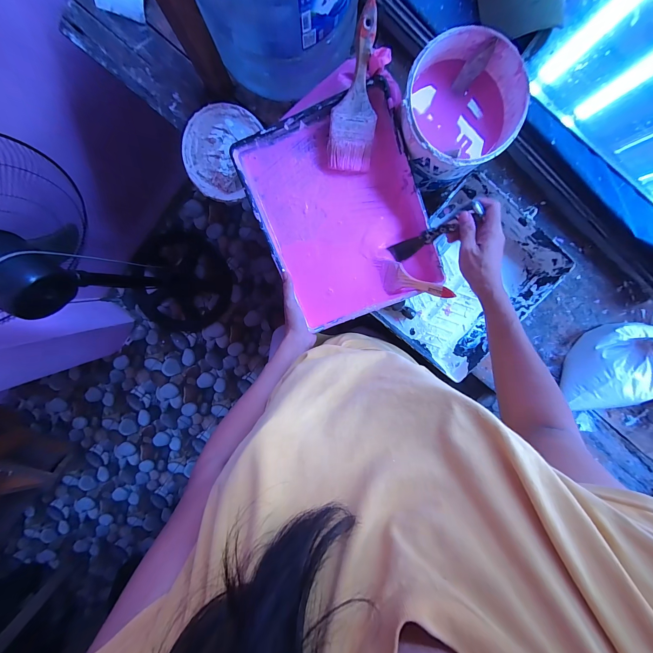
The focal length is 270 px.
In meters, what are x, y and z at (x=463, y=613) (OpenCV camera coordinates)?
(0.064, 0.133, 0.128)

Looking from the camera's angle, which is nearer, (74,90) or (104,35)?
(104,35)

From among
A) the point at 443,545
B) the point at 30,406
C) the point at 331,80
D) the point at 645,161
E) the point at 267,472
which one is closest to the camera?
the point at 443,545

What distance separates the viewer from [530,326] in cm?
64.6

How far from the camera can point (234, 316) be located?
1370 mm

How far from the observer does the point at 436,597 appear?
5.12 inches

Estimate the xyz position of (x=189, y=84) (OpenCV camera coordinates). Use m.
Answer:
(-0.273, -0.484, 0.549)

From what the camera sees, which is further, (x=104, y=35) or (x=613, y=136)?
(x=613, y=136)

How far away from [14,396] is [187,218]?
47.01 inches

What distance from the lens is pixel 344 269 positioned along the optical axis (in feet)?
1.762

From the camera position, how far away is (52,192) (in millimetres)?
627

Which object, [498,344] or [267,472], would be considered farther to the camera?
[498,344]

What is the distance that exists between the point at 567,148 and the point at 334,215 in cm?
47.1

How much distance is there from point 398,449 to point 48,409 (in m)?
1.919

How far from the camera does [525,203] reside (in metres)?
0.604

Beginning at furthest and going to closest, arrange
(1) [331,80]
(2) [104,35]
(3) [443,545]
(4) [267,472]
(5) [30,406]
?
(5) [30,406] > (2) [104,35] > (1) [331,80] > (4) [267,472] > (3) [443,545]

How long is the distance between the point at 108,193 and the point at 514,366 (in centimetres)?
134.0

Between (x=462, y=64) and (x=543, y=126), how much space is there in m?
0.231

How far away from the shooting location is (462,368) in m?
0.624

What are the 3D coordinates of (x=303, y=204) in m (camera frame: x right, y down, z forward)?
(-0.043, -0.227, 0.510)

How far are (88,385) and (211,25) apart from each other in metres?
1.618

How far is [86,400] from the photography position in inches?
55.26

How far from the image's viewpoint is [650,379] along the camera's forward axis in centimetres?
58.1
